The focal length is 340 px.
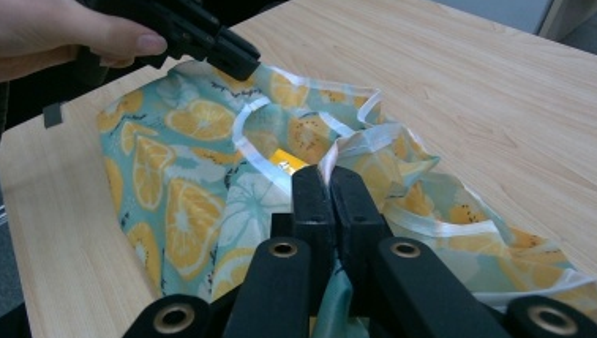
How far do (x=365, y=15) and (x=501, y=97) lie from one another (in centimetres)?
23.9

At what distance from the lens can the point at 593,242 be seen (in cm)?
25.0

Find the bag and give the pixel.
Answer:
(188, 179)

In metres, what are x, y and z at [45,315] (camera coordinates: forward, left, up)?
(0.257, 0.194, -0.112)

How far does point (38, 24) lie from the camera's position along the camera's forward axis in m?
0.204

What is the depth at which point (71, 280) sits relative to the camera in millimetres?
273

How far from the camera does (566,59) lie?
0.392 meters

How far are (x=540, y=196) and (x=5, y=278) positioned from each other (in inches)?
54.06

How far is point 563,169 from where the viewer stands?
0.965ft

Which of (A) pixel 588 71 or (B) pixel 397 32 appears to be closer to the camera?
(A) pixel 588 71

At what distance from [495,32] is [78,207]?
52.3 centimetres

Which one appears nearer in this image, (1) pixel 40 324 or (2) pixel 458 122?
(1) pixel 40 324

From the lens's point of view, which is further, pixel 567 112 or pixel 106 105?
pixel 106 105

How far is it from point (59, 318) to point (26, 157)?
0.723ft

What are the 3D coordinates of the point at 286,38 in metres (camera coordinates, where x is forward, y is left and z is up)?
(0.487, 0.017, 0.185)

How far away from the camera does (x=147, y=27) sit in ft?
0.797

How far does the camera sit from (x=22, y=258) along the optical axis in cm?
29.3

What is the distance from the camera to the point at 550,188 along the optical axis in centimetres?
28.3
